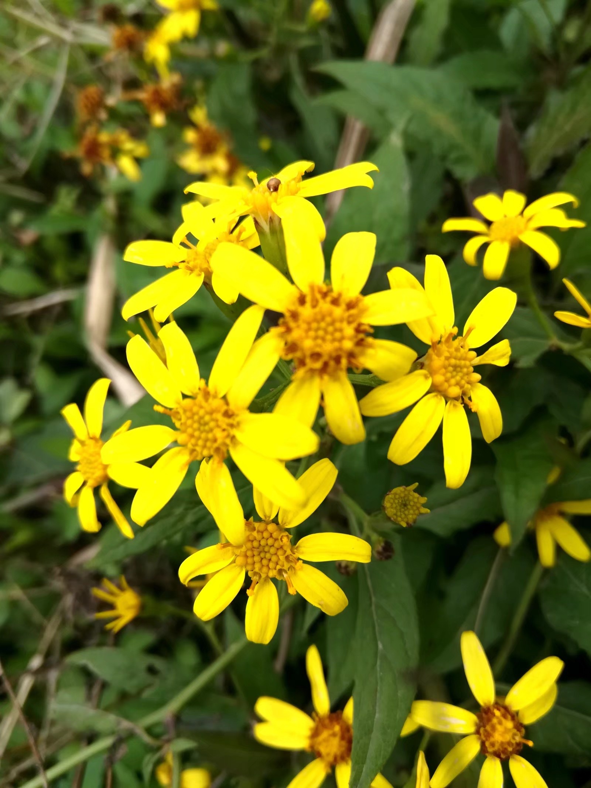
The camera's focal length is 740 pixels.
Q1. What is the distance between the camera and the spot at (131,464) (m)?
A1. roughly 0.151 meters

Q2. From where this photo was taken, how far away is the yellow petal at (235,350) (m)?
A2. roughly 0.138 meters

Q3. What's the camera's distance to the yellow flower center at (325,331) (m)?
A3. roughly 0.132 meters

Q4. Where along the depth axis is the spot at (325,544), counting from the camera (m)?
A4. roughly 0.150 meters

